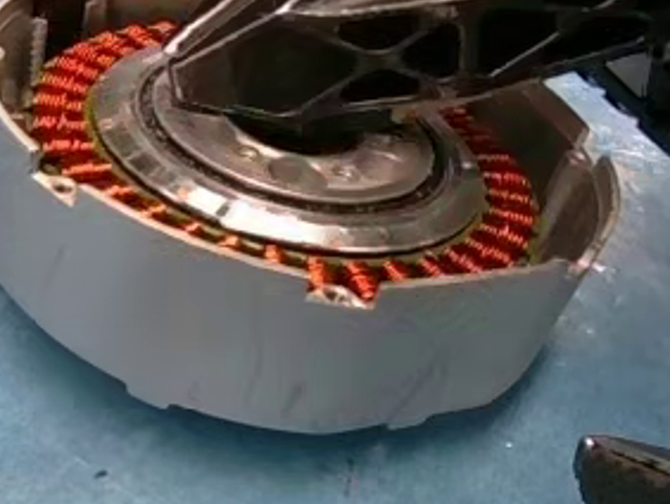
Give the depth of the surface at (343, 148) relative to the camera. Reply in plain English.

The surface at (343, 148) sits about 136 millimetres away.

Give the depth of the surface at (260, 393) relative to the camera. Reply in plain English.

The surface at (260, 393) sits about 110 millimetres away.

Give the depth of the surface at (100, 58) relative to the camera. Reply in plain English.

The surface at (100, 58) sits about 144 millimetres away.

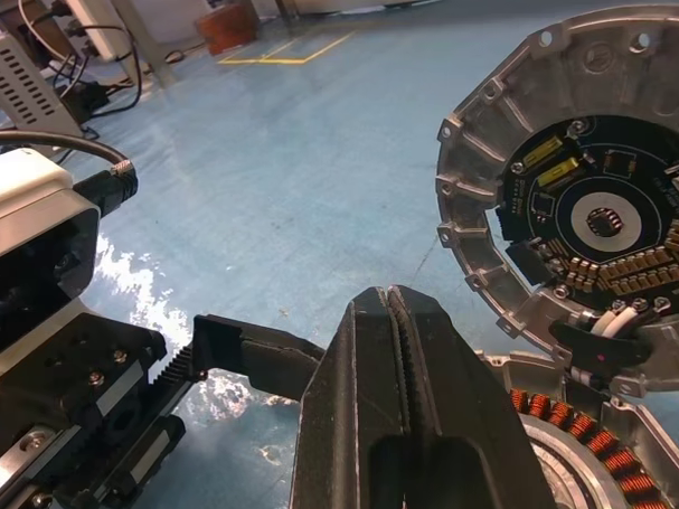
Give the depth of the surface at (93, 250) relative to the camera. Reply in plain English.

The surface at (93, 250) sits about 143 millimetres away.

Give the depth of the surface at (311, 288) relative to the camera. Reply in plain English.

The surface at (311, 288) sits about 240 millimetres away.

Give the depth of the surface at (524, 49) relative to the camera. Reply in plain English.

The surface at (524, 49) sits about 96 millimetres away.

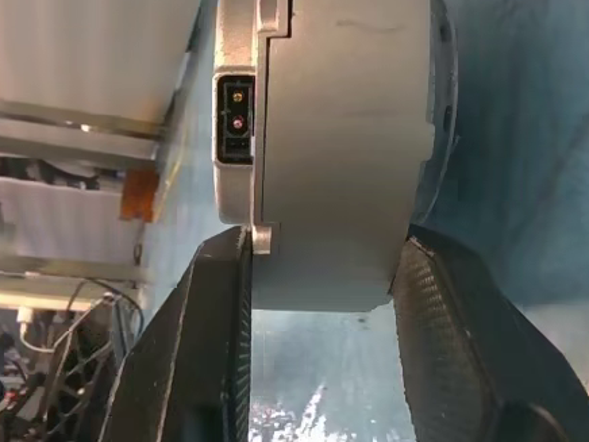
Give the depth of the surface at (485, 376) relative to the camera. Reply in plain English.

The surface at (485, 376) sits about 64 millimetres away.

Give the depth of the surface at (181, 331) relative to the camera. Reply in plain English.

The surface at (181, 331) sits about 69 millimetres away.

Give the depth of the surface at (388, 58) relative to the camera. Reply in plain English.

The surface at (388, 58) sits about 81 millimetres away.

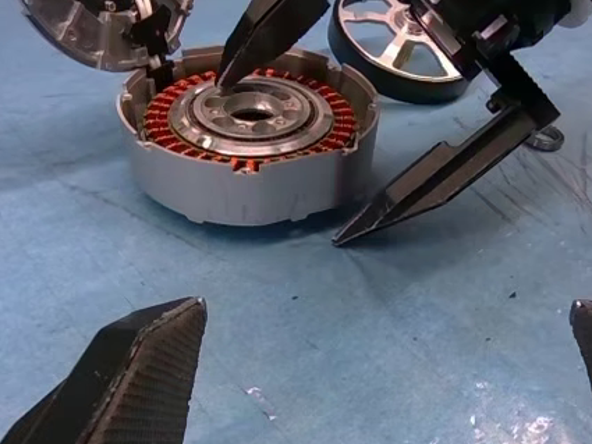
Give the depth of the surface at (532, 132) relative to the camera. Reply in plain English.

The surface at (532, 132) sits about 174 millimetres away.

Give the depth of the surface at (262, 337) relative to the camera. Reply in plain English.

The surface at (262, 337) sits about 158 millimetres away.

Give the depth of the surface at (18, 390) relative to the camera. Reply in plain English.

The surface at (18, 390) sits about 143 millimetres away.

